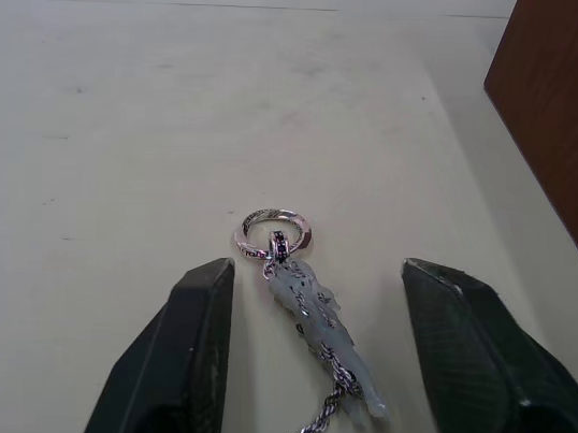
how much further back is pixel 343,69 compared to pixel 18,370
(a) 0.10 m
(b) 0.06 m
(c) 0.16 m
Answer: (a) 0.10 m
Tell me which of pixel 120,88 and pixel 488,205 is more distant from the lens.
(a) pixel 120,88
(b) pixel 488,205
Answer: (a) pixel 120,88
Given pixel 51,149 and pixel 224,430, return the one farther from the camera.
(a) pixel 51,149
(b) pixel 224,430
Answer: (a) pixel 51,149
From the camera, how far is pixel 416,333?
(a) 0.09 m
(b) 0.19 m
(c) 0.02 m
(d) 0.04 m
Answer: (a) 0.09 m
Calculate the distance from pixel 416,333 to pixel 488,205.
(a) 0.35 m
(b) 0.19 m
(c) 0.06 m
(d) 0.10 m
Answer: (c) 0.06 m
